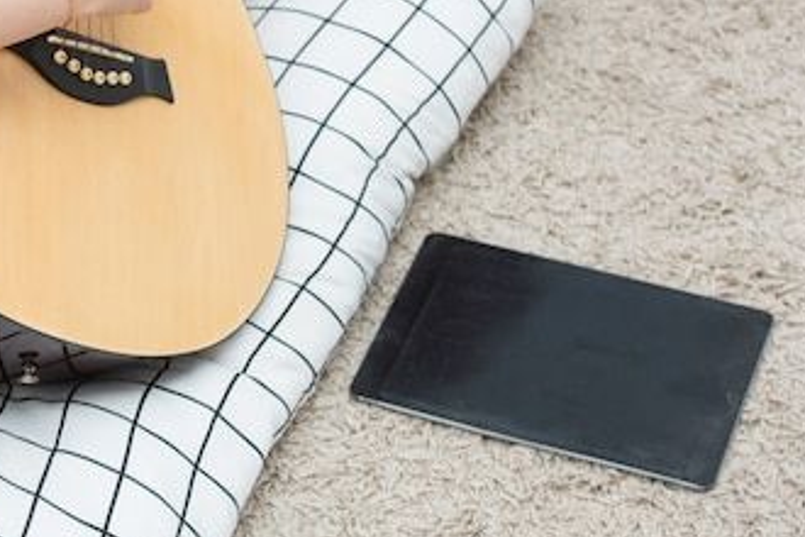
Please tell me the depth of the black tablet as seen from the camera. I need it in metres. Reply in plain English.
1.61 m or so.
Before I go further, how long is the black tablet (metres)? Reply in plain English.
Around 0.24 m long.
